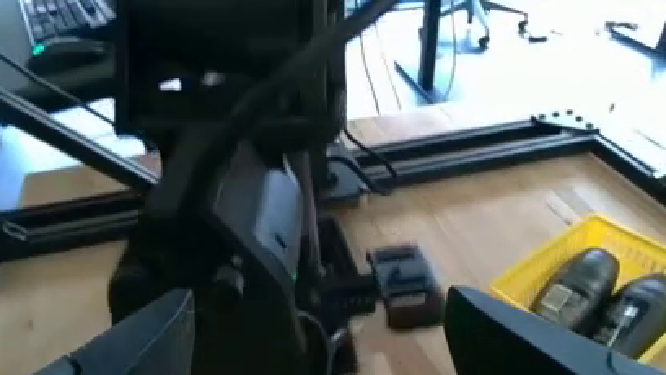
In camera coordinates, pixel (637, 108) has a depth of 2.62 metres.
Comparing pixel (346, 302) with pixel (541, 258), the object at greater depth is pixel (541, 258).
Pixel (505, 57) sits 3.15 metres from the camera.
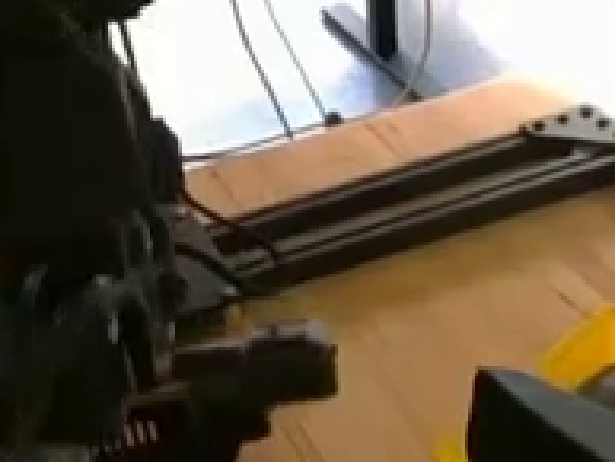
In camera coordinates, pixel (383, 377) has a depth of 0.63 metres.
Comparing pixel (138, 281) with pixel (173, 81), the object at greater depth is pixel (173, 81).
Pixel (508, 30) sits 3.01 metres from the camera.
